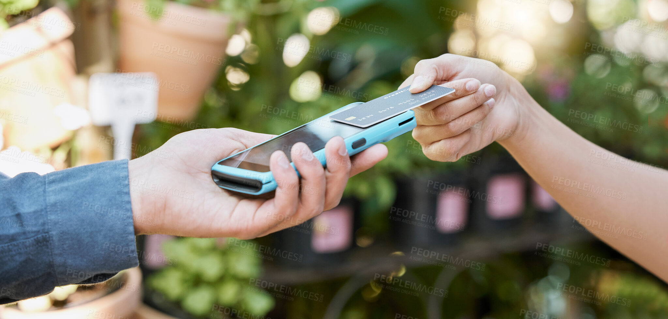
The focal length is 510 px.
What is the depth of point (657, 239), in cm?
44.5
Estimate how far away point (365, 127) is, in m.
0.379
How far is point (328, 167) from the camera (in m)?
0.363
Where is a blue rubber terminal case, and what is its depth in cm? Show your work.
Location: (351, 143)
Endpoints: (217, 184), (413, 118)
Size in the image = √((413 − 217)² + (184 − 118)²) = 207 px
Real size ≈ 15.5 cm
Distance = focal length × real size ÷ size in the image = 510 × 15.5 ÷ 207 = 38.2 cm
